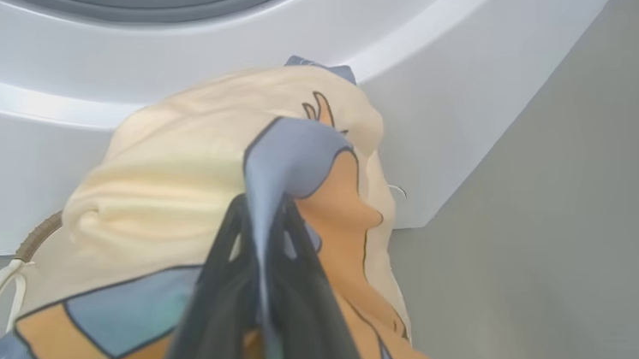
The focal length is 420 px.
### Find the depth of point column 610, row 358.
0.479 m.

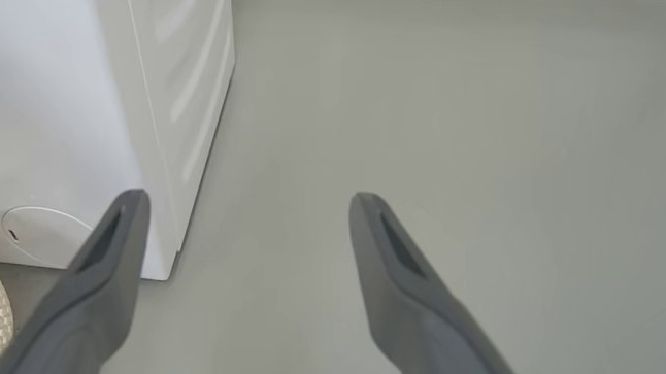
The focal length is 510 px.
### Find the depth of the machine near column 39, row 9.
0.274 m.

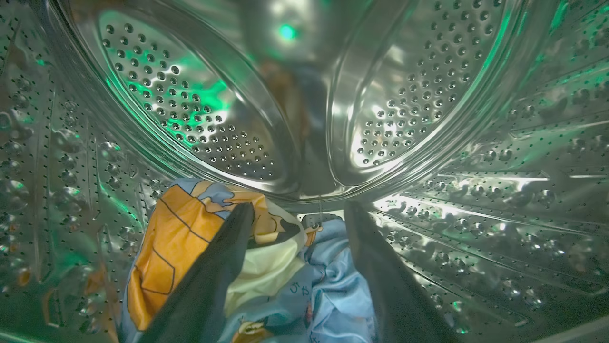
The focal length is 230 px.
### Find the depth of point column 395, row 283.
0.066 m.

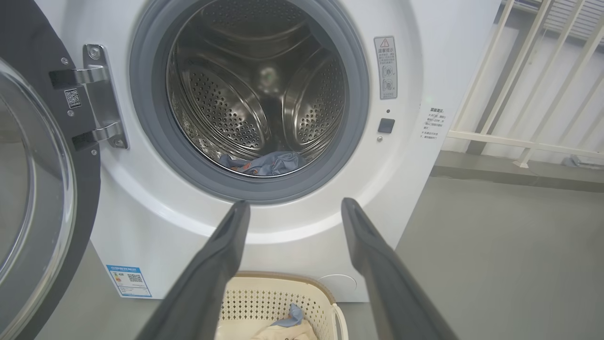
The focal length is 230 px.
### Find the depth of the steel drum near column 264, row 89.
0.618 m.

